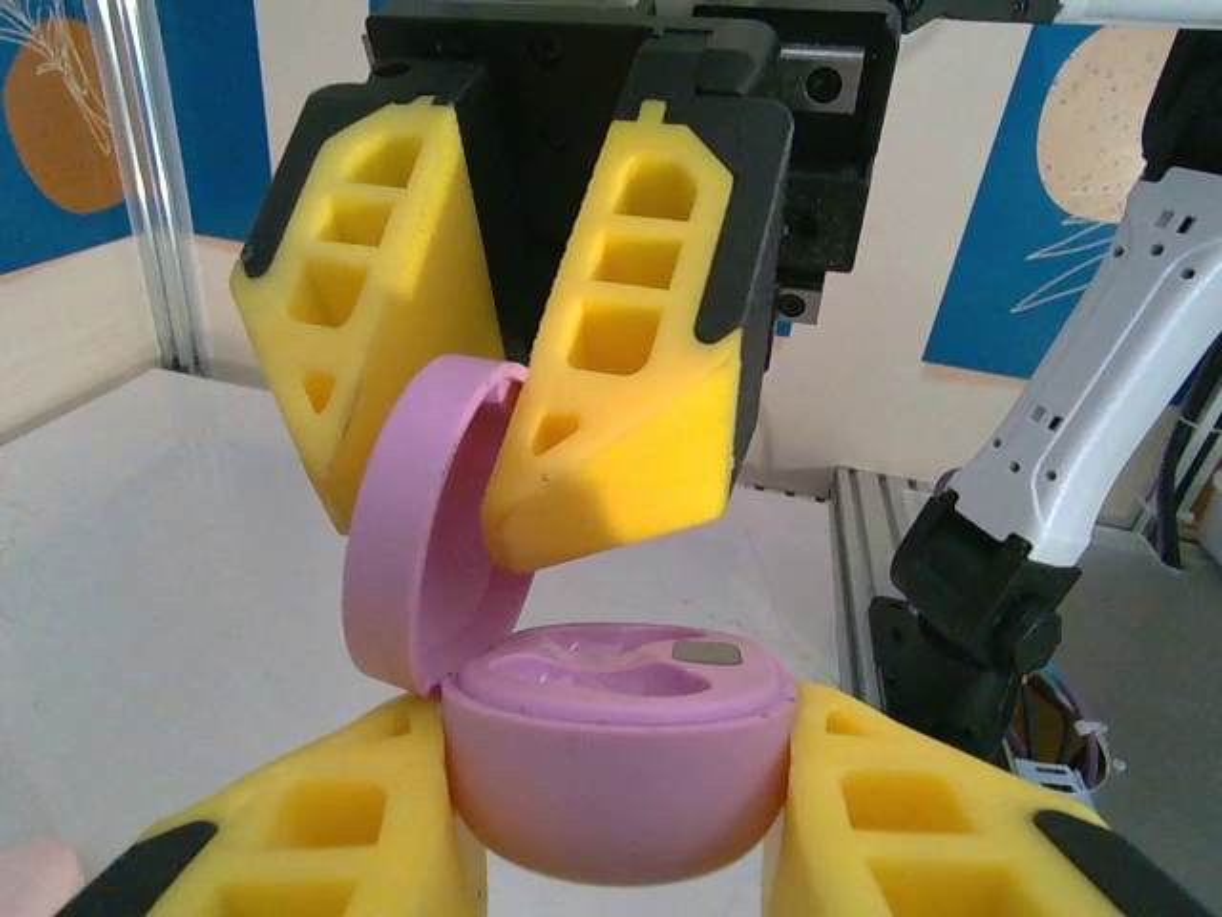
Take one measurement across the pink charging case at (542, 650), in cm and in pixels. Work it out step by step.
Physical size ≈ 5.2 cm
Edges: (372, 455), (727, 863)
Apparent size = sqrt((727 - 372)^2 + (863 - 455)^2) = 541 px
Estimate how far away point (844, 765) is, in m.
0.07
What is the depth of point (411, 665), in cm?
7.5
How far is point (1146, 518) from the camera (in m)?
0.70
